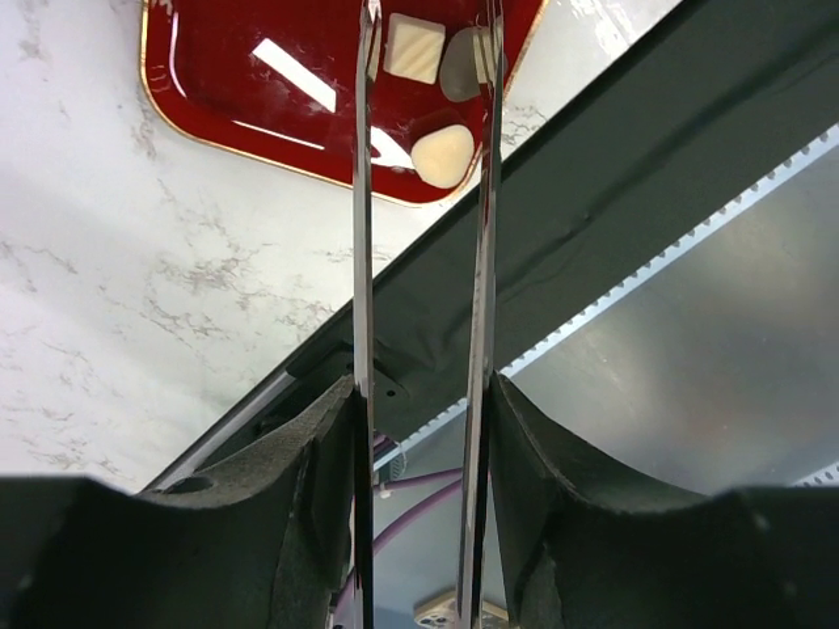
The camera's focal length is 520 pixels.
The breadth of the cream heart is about 1.3 in.
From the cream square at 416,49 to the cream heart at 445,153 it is 2.0 in.
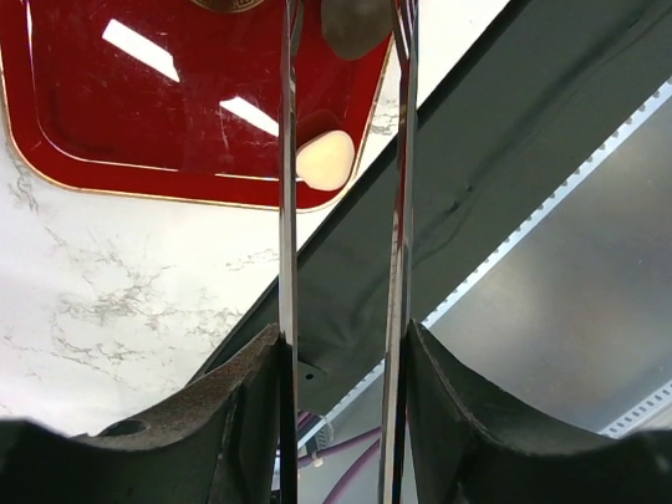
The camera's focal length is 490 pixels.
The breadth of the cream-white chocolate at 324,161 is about 1.2 in.
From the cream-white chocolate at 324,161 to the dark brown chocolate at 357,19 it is 2.8 in.
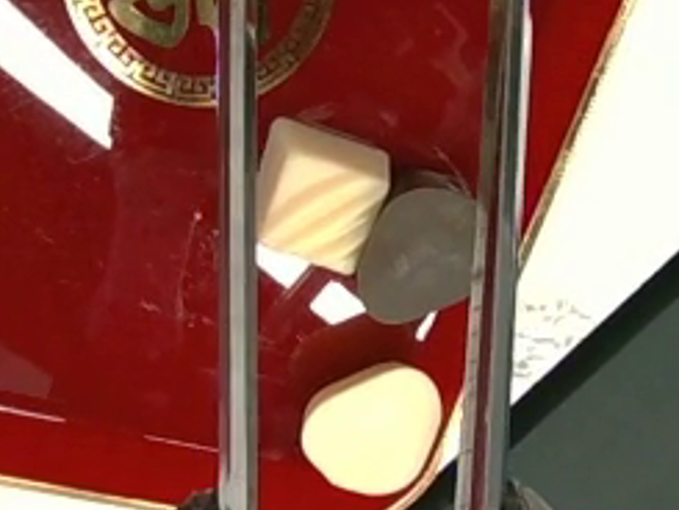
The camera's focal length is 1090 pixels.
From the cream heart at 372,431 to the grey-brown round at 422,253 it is 1.8 in.
